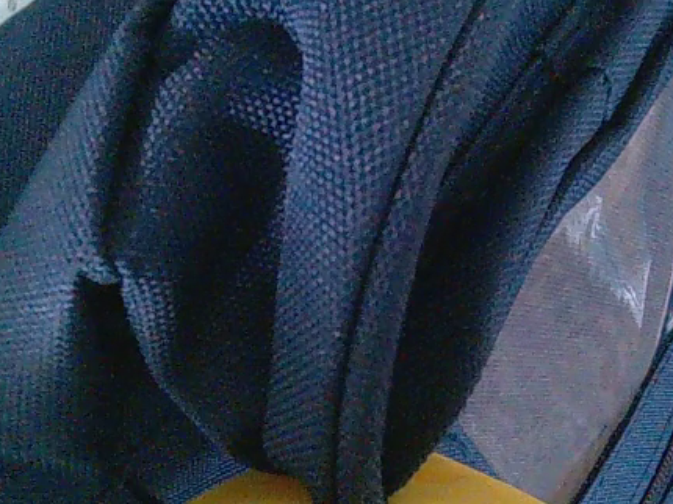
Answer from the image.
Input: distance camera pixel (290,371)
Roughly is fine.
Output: 7 cm
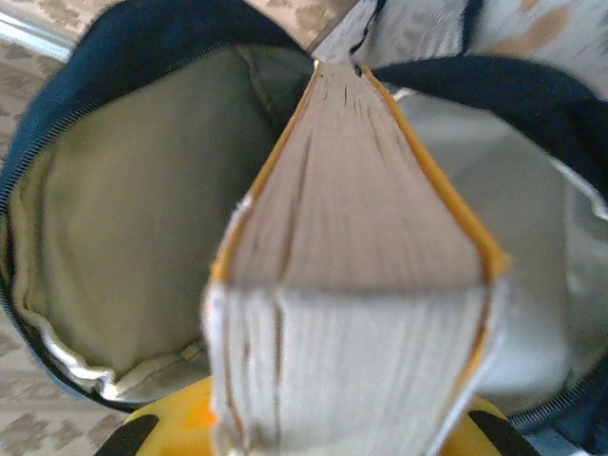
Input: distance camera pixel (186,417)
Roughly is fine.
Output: 6 cm
